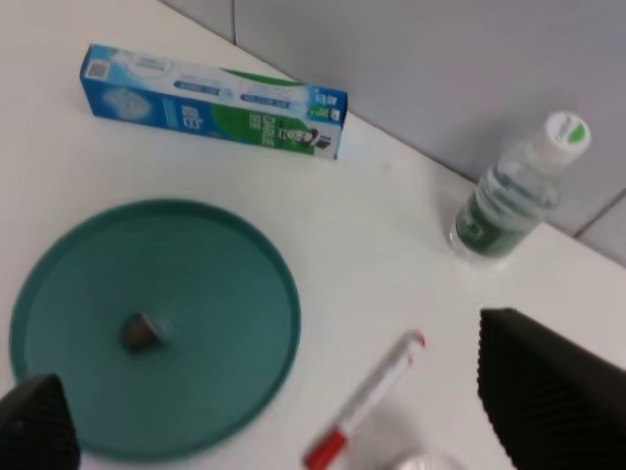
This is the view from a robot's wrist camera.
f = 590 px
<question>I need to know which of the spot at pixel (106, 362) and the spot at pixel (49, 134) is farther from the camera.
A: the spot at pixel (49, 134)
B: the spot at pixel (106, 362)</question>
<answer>A</answer>
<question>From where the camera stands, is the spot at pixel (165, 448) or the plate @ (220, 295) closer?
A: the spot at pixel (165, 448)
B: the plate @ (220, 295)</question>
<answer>A</answer>
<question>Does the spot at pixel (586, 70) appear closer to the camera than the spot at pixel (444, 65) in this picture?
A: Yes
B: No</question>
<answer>A</answer>
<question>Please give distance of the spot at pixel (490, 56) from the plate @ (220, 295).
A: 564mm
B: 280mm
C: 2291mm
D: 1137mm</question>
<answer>B</answer>
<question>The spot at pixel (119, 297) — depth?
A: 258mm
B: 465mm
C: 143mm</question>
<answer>B</answer>
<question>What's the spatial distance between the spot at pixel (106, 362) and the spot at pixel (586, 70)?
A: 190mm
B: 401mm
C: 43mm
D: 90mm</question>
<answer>B</answer>
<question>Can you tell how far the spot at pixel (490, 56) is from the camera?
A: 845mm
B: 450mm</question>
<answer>B</answer>
